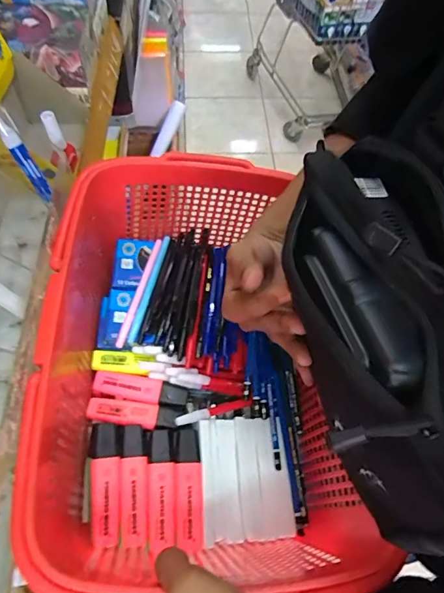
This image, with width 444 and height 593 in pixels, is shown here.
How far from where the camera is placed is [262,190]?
0.48 meters

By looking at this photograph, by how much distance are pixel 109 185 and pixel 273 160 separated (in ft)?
4.67

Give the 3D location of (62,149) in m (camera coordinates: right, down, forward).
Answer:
(-0.170, -0.157, 0.427)

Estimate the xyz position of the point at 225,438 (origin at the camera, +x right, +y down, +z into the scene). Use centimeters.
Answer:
(0.3, 14.9, 44.3)

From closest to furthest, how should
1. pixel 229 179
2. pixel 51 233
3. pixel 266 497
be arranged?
pixel 51 233, pixel 266 497, pixel 229 179

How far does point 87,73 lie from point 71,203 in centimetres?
19.0

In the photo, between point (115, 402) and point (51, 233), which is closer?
point (51, 233)

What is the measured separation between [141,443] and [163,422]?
3.5cm

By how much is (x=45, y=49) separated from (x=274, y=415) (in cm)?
47.1

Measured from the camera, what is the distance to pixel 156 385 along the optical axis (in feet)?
1.50

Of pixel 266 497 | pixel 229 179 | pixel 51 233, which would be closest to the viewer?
pixel 51 233

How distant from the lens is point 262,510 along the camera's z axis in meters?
0.41

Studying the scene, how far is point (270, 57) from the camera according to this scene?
205.7 centimetres

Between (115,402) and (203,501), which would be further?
(115,402)

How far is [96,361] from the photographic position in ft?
1.51

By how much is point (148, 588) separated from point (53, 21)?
56.0 centimetres

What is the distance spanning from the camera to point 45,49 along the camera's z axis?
0.43m

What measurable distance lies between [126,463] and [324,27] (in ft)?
5.01

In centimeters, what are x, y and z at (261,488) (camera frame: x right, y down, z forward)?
(3.9, 19.4, 42.6)

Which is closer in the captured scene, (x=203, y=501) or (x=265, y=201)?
(x=203, y=501)

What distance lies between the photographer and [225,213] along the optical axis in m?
0.51

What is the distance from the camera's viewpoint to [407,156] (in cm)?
24.6

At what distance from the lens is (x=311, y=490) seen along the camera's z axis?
1.408 ft
